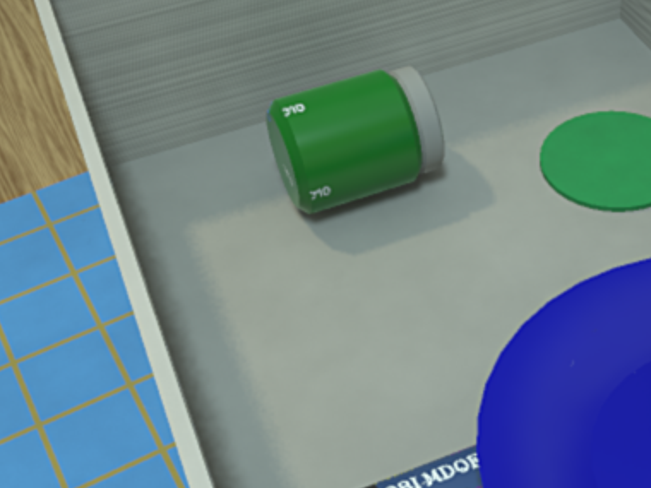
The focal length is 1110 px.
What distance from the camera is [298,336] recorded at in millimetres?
632

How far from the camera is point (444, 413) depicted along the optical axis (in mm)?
581

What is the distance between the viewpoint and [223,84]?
749 millimetres

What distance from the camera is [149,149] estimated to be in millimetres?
763

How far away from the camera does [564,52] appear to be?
0.798m

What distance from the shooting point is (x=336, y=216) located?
0.701 metres

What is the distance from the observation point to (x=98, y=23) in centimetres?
69.3

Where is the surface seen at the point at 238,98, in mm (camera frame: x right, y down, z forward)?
(-57, -97, 759)

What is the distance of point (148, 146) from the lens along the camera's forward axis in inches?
29.96

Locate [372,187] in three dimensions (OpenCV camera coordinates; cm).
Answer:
(2.9, -3.4, 68.1)

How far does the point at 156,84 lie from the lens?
73.3cm
